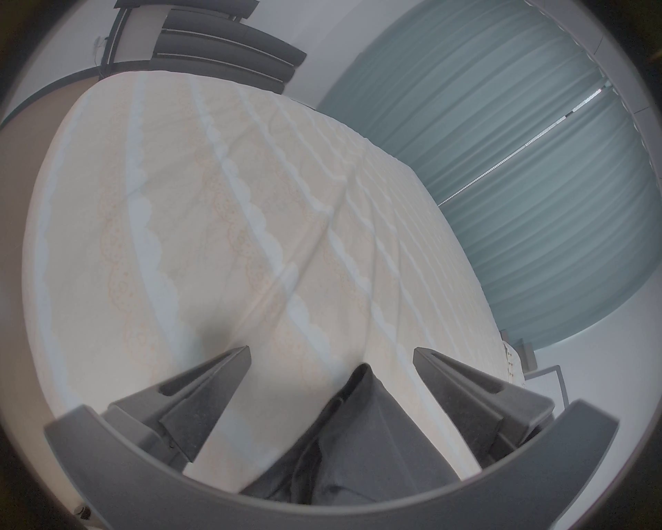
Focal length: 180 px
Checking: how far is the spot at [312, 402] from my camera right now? Approx. 9.8 centimeters
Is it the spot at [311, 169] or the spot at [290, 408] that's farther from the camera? The spot at [311, 169]
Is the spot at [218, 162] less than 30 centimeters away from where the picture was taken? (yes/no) Yes
